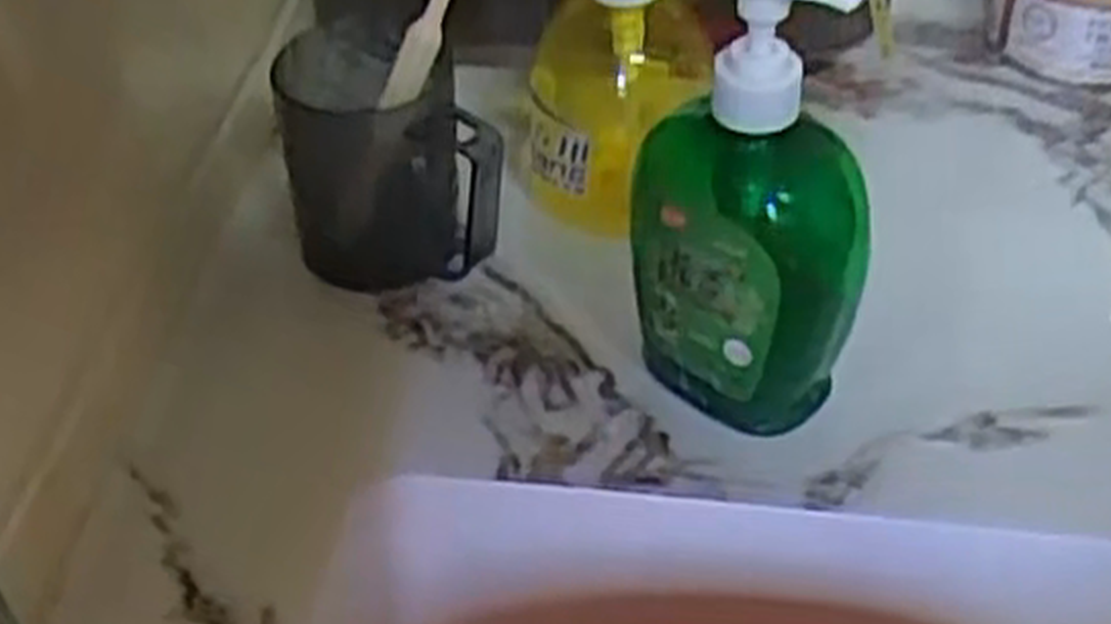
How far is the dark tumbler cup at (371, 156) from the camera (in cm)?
64.4
